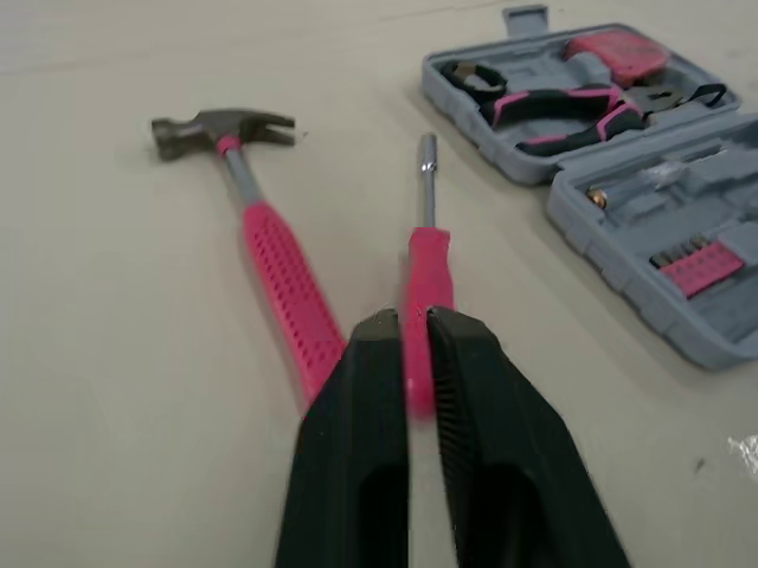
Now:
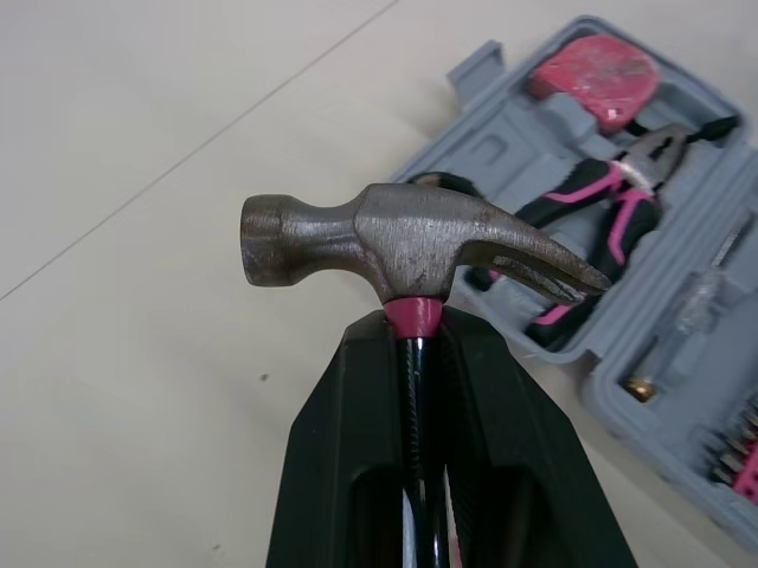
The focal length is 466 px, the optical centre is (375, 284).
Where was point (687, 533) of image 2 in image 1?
[611, 303]
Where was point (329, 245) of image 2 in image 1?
moved
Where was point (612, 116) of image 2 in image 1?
[624, 70]
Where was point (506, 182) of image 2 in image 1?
[527, 82]
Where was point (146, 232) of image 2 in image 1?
[254, 48]
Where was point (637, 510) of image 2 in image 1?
[571, 277]
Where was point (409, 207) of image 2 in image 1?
moved
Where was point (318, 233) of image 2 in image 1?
moved
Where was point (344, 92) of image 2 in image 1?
[425, 27]
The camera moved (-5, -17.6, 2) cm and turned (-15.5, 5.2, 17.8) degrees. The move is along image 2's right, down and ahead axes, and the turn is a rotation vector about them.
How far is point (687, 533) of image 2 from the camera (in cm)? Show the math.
In image 1: (611, 303)
Lens distortion: small
Corrected for the turn = (611, 303) rotated by (15.5, -5.2, -17.8) degrees = (545, 111)
Parallax in y = 111 - 533 = -422 px
Pixels from centre = 111 - 284 = -173 px
Depth = (focal length · move down - pixels from centre · move ahead) / parallax = (466 · (-17.6) - (-173) · 2) / (-422) = (-8201.6 - (-346)) / (-422) = -7855.6 / (-422) = 18.6 cm
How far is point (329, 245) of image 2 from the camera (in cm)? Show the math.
In image 1: it moved, so can't triangulate
Estimated depth ≈ 9.6 cm
